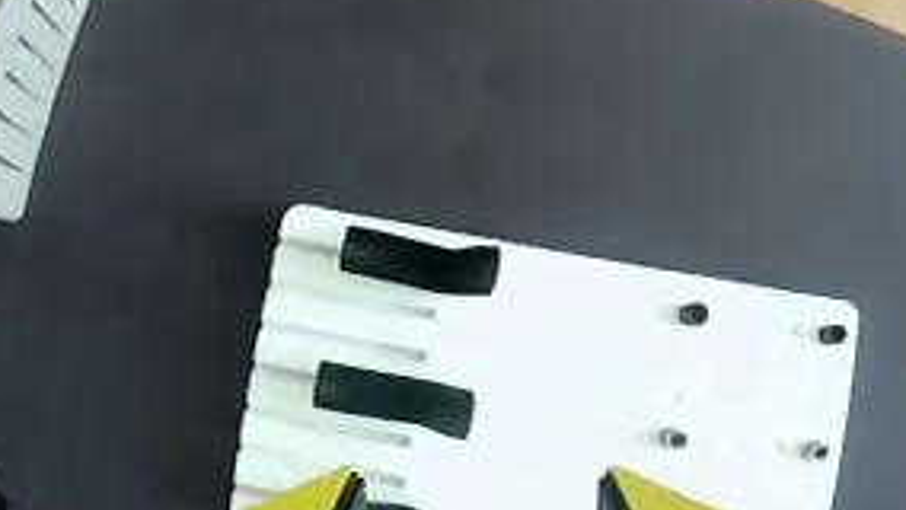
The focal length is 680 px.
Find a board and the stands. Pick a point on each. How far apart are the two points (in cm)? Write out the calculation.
Board: at (591, 403), depth ≈ 30.0 cm
Stands: at (422, 262), depth ≈ 28.6 cm
Difference in the image plane ≈ 9.9 cm
Depth difference = 30.0 - 28.6 = 1.4 cm
Total distance = √(difference in the image plane² + depth difference²) = √(9.9² + 1.4²) = 10.0 cm
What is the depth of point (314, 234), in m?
0.30
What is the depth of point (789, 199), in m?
0.33
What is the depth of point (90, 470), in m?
0.28
